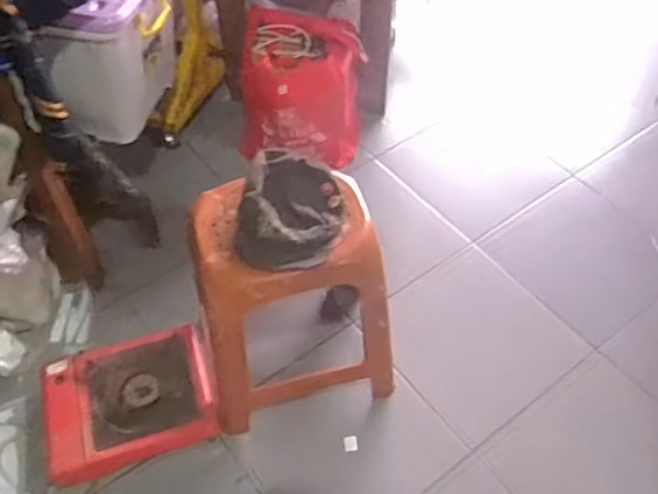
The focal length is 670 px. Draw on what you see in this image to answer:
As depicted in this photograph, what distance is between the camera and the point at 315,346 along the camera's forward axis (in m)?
1.62

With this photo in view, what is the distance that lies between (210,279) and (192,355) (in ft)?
1.14

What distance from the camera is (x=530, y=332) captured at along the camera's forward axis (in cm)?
172.5

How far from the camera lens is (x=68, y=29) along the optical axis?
4.340 feet

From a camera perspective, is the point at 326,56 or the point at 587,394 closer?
the point at 587,394

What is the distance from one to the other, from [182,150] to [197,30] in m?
0.34

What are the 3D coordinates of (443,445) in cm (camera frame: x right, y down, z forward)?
(24.0, 41.8, 140.3)

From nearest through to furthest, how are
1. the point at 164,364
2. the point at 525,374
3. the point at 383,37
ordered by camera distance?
the point at 164,364 → the point at 525,374 → the point at 383,37

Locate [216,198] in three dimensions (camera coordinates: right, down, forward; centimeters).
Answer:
(-20.6, -8.8, 121.3)

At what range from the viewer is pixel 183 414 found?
55.95 inches

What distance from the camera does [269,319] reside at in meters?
1.64

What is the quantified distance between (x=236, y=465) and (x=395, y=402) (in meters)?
0.36

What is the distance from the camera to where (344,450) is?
1394mm

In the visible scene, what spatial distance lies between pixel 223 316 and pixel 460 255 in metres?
0.87

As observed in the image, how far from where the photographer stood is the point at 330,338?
1.62m

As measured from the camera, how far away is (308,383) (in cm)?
142.9

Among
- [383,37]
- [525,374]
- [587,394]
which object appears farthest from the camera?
[383,37]

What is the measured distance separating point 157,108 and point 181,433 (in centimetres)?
89.8

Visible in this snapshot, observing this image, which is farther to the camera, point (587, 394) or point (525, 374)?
point (525, 374)

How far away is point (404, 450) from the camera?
139.8 cm

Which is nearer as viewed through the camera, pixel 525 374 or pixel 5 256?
pixel 5 256

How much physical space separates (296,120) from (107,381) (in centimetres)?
79.6

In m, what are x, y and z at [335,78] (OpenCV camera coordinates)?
(0.019, -0.459, 1.821)
